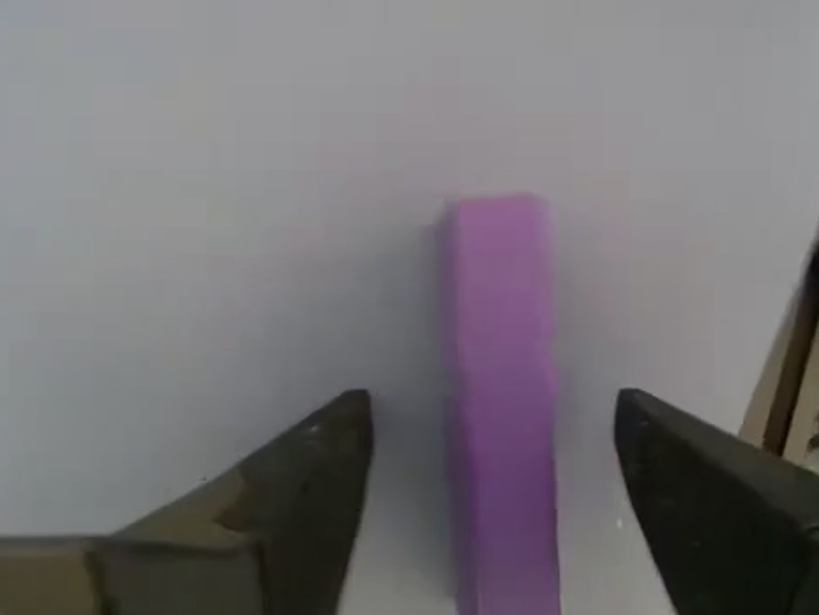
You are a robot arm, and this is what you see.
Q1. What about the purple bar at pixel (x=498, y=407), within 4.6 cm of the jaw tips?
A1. Yes.

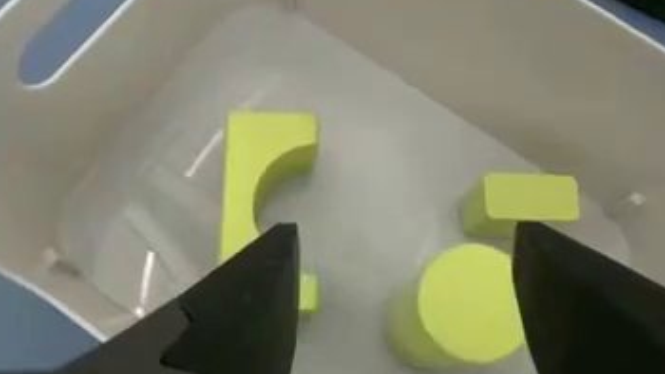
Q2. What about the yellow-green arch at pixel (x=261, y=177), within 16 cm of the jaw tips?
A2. Yes.

